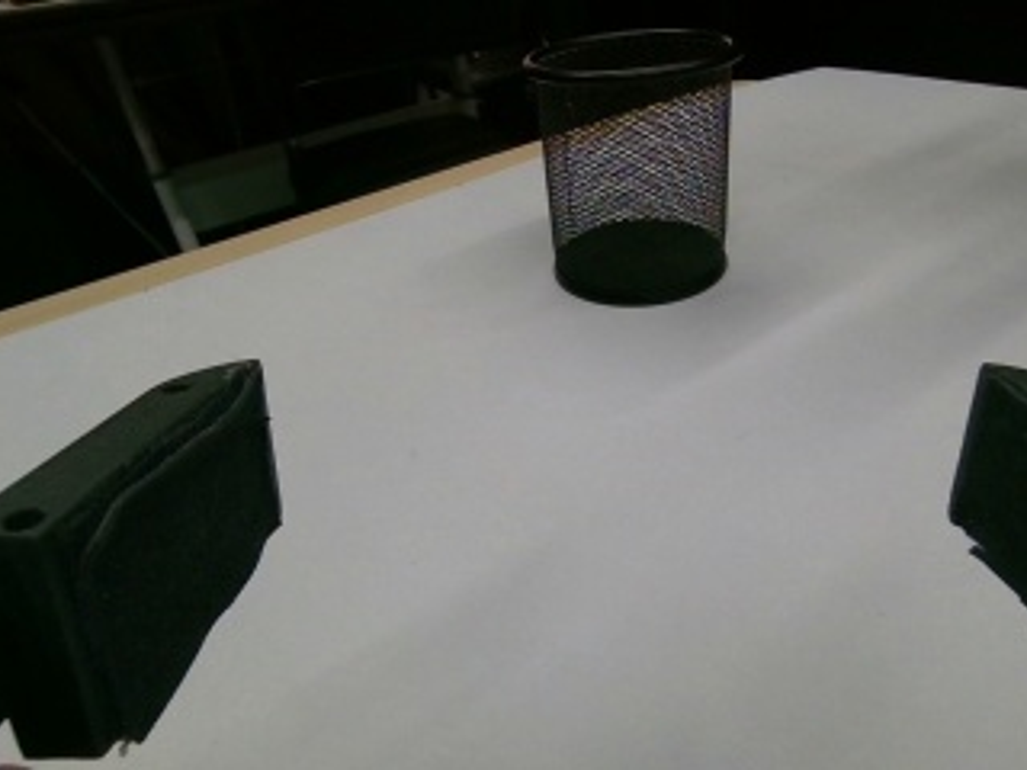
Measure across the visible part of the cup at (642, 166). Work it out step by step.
Physical size ≈ 7.6 cm
Opposite edges: (547, 166), (726, 166)
Size in pixels = 726 - 547 = 179 px
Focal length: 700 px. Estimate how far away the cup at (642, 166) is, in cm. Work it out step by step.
Distance from the camera = focal length · physical size / size in pixels = 700 · 7.6 / 179 = 29.7 cm
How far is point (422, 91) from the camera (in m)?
1.520
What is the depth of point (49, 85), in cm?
141.5
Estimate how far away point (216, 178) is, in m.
1.492
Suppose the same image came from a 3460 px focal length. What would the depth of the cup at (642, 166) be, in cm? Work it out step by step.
Distance from the camera = focal length · physical size / size in pixels = 3460 · 7.6 / 179 = 146.9 cm
